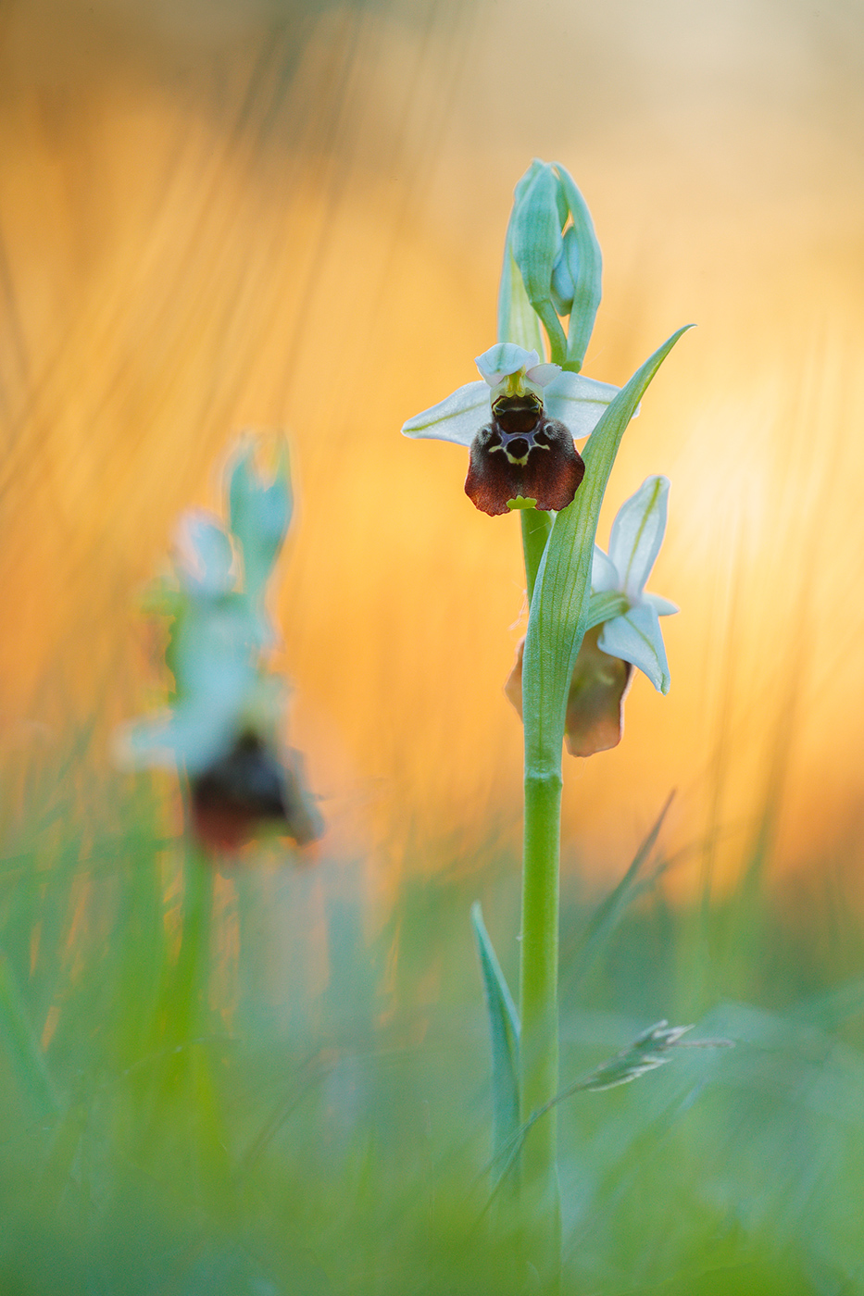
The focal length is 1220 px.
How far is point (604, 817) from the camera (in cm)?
21.5
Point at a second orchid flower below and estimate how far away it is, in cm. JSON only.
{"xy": [617, 628], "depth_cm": 14.1}
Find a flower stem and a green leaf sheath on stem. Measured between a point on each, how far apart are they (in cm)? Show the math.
Flower stem: pixel (539, 969), depth ≈ 11.9 cm
Green leaf sheath on stem: pixel (500, 1039), depth ≈ 11.7 cm
Difference in the image plane ≈ 0.7 cm
Depth difference = 11.9 − 11.7 = 0.2 cm
Total distance = √(difference in the image plane² + depth difference²) = √(0.7² + 0.2²) = 0.7 cm
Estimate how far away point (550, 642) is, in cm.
12.4
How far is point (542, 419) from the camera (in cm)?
13.8
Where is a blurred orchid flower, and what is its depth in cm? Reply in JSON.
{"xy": [226, 667], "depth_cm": 15.9}
